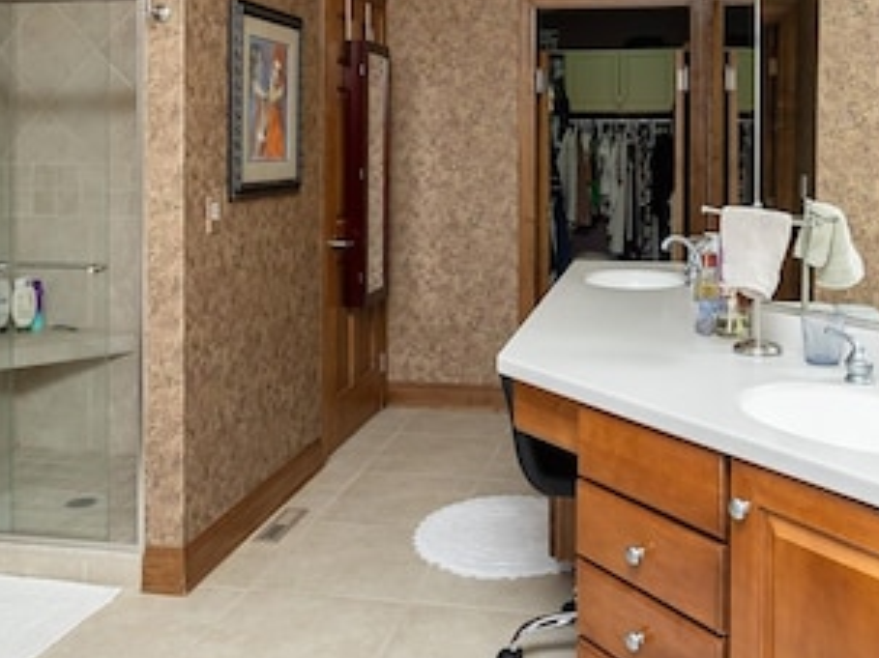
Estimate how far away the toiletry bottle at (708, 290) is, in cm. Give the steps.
Edges: (703, 234), (711, 336)
Physical span ≈ 26.0 cm
Apparent span = √((711 − 703)² + (336 − 234)²) = 102 px
Focal length ≈ 930 px
Depth = focal length × physical span ÷ apparent span = 930 × 26.0 ÷ 102 = 237.1 cm
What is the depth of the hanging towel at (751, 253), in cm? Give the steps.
Edges: (758, 206), (758, 300)
Physical span ≈ 20.8 cm
Apparent span = 300 − 206 = 94 px
Depth = focal length × physical span ÷ apparent span = 930 × 20.8 ÷ 94 = 205.8 cm
